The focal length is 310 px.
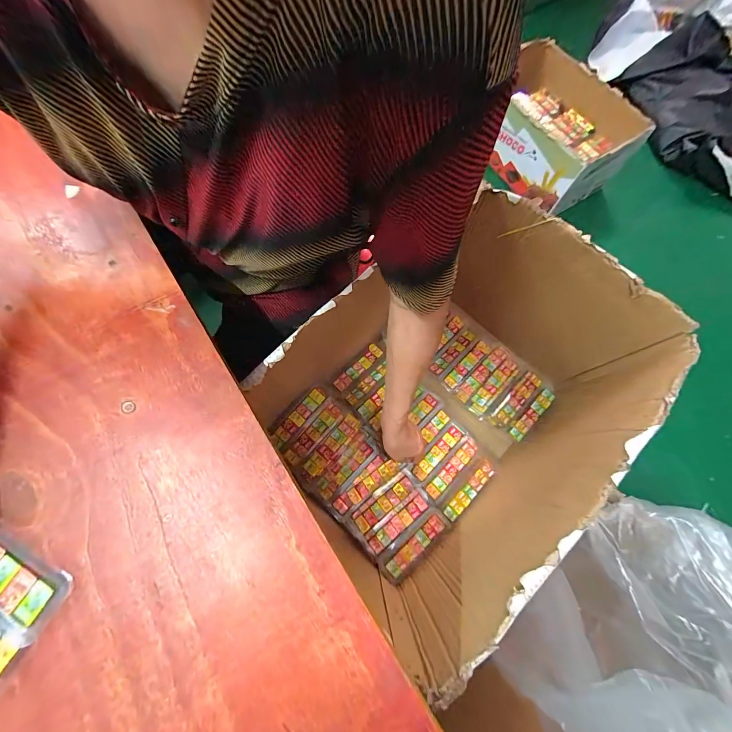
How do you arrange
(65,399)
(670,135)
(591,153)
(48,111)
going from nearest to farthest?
(48,111) < (65,399) < (591,153) < (670,135)

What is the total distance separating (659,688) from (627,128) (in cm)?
153.2

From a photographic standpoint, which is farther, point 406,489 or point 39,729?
point 406,489

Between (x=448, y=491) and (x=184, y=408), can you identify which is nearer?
(x=184, y=408)

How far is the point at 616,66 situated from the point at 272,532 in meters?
2.457

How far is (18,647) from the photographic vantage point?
0.220m

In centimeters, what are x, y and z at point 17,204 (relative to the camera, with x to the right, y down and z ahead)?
(-39.1, -18.0, 34.8)

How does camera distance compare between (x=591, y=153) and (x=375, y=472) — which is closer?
(x=375, y=472)

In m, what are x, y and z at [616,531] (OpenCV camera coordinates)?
(0.455, 0.302, 0.565)

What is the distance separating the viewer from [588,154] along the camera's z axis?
3.751ft

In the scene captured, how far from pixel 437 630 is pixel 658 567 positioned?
0.397 m

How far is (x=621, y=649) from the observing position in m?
0.497

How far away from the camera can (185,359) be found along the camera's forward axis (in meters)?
0.299

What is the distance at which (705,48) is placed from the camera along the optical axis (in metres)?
1.343

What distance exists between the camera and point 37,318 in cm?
30.5

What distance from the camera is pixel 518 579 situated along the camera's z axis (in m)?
0.311

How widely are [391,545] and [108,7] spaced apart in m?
0.638

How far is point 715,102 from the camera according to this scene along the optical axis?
1.343 metres

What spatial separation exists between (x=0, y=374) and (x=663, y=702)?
80.1 centimetres

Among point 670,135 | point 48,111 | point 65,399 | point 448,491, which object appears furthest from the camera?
point 670,135

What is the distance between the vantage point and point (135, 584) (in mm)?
241

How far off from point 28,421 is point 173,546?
0.584 ft

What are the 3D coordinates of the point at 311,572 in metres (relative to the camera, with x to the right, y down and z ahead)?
(-0.043, 0.164, 0.248)
